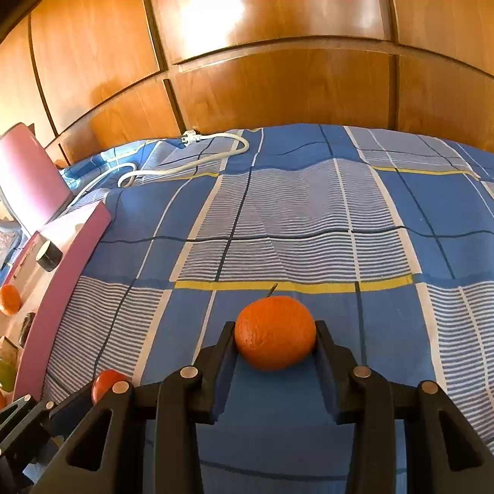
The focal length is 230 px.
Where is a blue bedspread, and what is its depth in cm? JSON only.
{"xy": [436, 263], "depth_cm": 13.2}
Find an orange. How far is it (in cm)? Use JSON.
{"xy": [276, 328], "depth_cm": 9.4}
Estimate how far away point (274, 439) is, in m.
0.084
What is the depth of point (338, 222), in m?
0.170
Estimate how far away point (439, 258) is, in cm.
13.5
